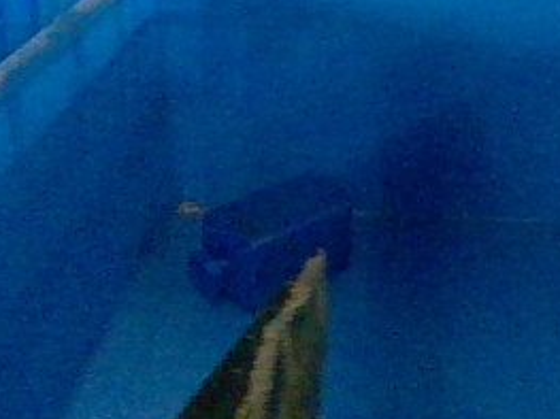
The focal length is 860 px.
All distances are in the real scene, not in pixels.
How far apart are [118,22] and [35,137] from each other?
0.114m

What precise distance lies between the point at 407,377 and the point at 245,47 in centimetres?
21.7

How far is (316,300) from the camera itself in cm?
9.9

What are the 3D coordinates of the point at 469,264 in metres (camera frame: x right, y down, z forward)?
(0.109, 0.032, 0.491)

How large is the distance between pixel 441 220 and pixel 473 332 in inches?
4.01

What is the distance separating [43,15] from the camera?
76.4 centimetres

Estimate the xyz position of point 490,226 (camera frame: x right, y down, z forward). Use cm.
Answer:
(12.9, 1.1, 52.0)

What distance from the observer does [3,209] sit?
0.332 metres

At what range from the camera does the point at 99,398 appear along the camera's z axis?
417 mm

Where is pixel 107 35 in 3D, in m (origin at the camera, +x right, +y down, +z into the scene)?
(-0.084, -0.087, 0.434)

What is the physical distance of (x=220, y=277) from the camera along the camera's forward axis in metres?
0.465

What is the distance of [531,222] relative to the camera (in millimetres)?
520

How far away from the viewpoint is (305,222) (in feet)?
1.519

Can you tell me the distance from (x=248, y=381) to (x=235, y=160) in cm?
46.8

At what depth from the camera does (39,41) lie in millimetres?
381

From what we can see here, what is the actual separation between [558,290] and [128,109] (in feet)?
0.830

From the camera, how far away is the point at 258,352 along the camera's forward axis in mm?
85
